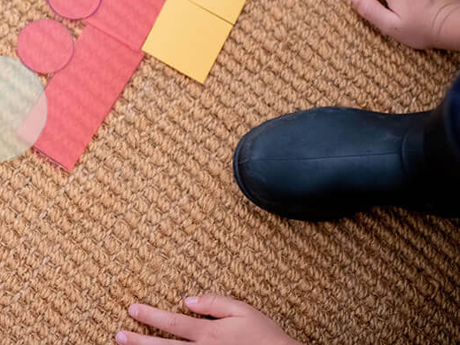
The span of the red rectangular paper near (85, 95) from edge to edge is 2 inches.
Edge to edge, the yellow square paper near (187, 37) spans 2 inches.
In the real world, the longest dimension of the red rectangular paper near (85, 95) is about 4 inches.
